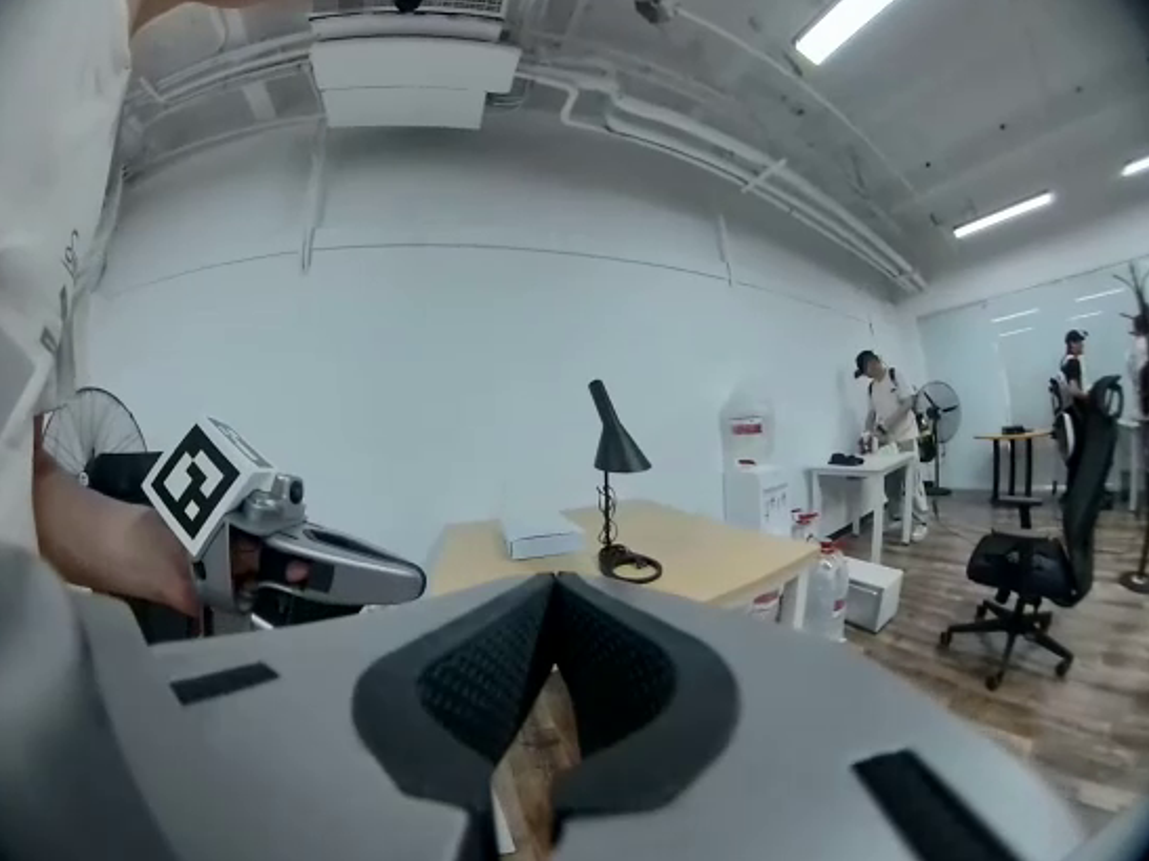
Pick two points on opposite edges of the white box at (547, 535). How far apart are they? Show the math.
Real size ≈ 24.7 cm
Endpoints: (504, 540), (583, 531)
Size in the image = √((583 - 504)² + (540 - 531)²) = 80 px
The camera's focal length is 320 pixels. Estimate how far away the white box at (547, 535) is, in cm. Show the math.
Depth = focal length × real size / size in the image = 320 × 24.7 / 80 = 98.8 cm
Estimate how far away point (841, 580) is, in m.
1.091
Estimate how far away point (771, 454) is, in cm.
168.8
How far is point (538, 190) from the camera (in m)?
1.644
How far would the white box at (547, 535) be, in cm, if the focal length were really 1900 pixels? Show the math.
Depth = focal length × real size / size in the image = 1900 × 24.7 / 80 = 586.6 cm
